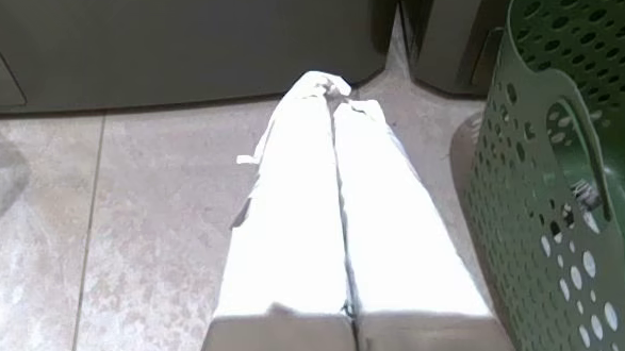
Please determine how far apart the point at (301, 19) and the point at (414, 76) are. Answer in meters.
About 0.207 meters apart.
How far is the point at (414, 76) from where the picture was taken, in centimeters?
92.4 centimeters.
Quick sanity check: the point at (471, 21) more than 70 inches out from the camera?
no
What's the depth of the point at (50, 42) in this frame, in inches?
30.0 inches.
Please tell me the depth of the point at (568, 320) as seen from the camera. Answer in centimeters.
58.9 centimeters, roughly.
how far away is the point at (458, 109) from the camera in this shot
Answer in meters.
About 0.922 meters.
